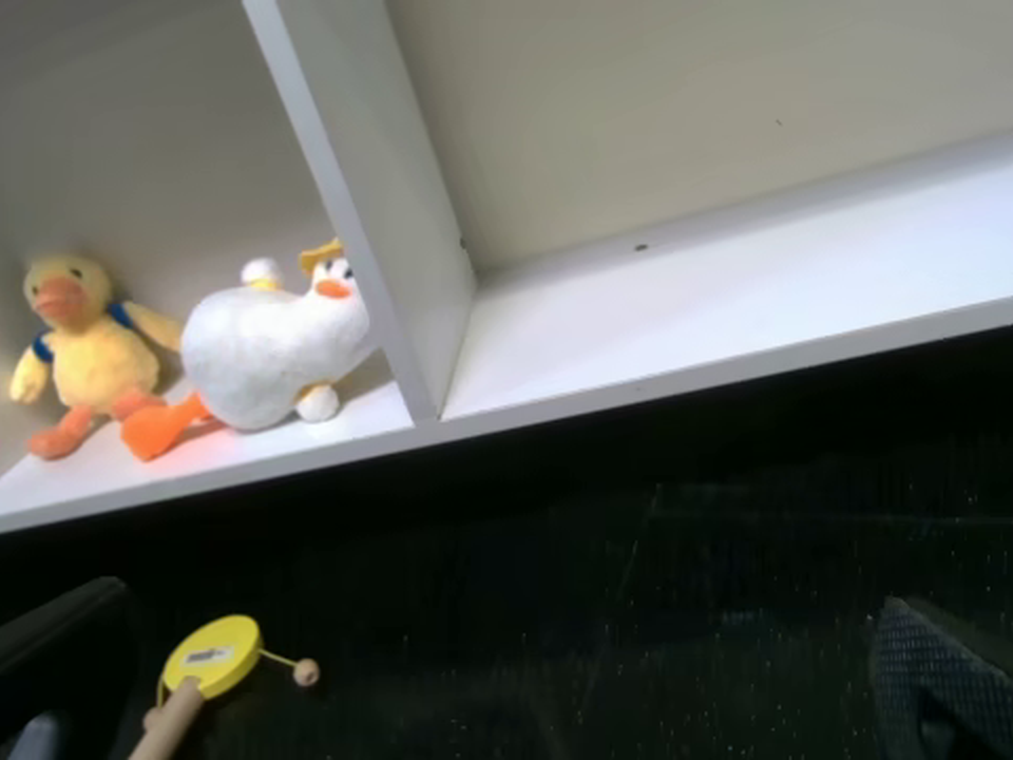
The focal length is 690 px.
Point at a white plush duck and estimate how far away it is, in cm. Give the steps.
Position in the image: (271, 340)
Edge pixels: (224, 292), (258, 427)
Size in pixels = √((258 - 224)² + (427 - 292)²) = 139 px
True size ≈ 7.2 cm
Depth = focal length · true size / size in pixels = 690 · 7.2 / 139 = 35.7 cm
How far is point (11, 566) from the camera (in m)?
0.52
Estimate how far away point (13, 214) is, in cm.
47.1
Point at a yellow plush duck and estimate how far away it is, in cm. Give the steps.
Position in the image: (98, 355)
Edge pixels: (85, 436), (107, 273)
Size in pixels = √((107 - 85)² + (436 - 273)²) = 164 px
True size ≈ 10.9 cm
Depth = focal length · true size / size in pixels = 690 · 10.9 / 164 = 45.9 cm
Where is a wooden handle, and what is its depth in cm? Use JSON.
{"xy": [171, 720], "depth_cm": 31.4}
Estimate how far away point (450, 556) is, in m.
0.38
